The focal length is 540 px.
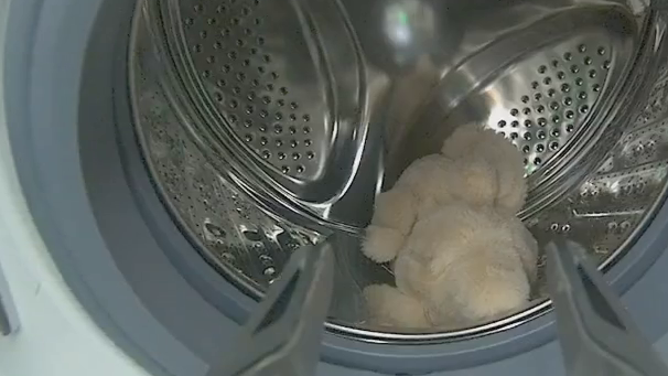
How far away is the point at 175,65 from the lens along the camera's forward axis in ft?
1.983

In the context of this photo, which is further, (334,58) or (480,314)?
(334,58)

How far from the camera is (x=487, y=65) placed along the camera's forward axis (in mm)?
580

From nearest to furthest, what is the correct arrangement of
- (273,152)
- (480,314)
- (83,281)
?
(83,281) < (480,314) < (273,152)

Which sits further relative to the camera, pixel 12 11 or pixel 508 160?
pixel 508 160

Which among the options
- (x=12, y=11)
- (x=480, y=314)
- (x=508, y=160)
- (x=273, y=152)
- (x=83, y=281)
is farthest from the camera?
(x=273, y=152)

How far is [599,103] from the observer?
576 mm

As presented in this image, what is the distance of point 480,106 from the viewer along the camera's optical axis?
0.599 meters

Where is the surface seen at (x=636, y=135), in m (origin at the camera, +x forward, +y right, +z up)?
(0.529, 0.317, 0.058)

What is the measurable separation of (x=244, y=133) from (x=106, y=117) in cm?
39.0

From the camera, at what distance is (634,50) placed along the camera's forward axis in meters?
0.549

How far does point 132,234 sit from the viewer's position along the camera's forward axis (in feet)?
0.902

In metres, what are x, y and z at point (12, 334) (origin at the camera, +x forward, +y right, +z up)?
(0.282, -0.152, -0.071)

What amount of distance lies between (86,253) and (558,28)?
0.497 m

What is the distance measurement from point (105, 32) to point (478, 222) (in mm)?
339

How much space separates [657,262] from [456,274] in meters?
0.192

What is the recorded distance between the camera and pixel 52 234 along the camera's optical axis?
9.87 inches

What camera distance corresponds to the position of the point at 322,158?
641 mm

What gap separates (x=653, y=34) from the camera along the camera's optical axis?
529 millimetres

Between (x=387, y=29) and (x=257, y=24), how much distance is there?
0.132 m

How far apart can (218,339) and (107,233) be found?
8.6 cm

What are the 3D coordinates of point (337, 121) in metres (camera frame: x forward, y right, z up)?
(0.619, 0.003, 0.073)

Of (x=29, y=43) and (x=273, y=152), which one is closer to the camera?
(x=29, y=43)
